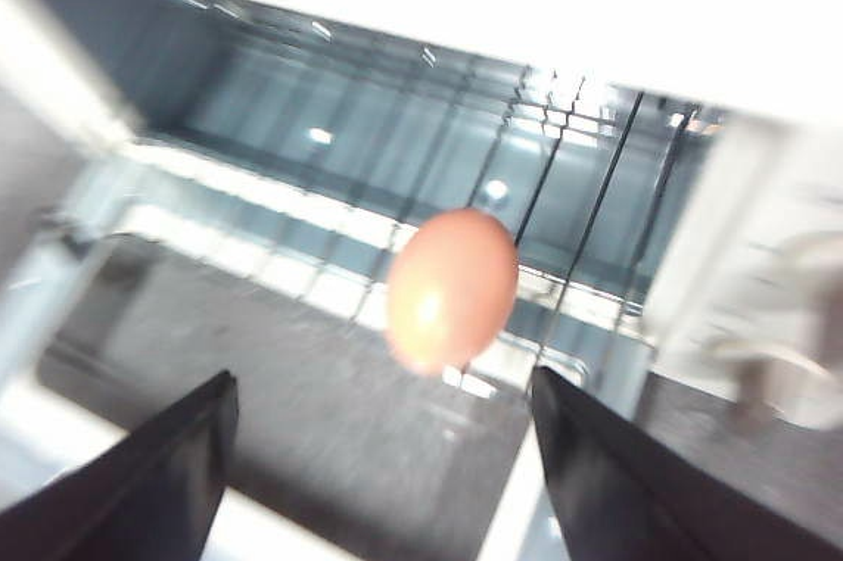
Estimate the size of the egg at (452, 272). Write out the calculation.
Physical size ≈ 5.9 cm
Edges: (450, 363), (454, 209)
Size in pixels = √((454 - 450)² + (363 - 209)²) = 154 px
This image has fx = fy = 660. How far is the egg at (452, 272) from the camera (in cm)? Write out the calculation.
Distance from the camera = focal length × physical size / size in pixels = 660 × 5.9 / 154 = 25.3 cm
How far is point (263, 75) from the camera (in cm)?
39.9
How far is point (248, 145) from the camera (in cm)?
37.9
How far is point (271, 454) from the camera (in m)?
0.32
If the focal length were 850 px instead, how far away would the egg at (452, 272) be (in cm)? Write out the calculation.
Distance from the camera = focal length × physical size / size in pixels = 850 × 5.9 / 154 = 32.6 cm
